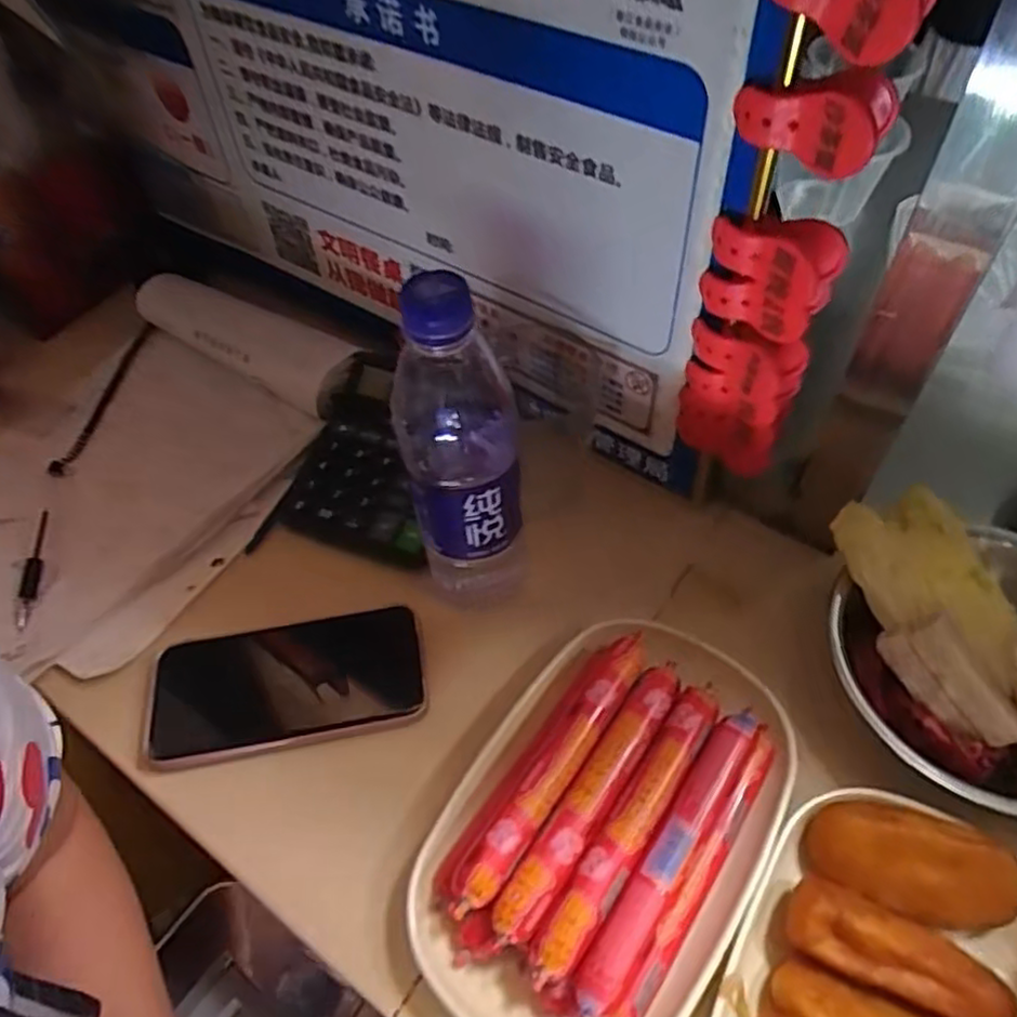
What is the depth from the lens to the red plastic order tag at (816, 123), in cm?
29.1
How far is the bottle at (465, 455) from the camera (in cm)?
39.4
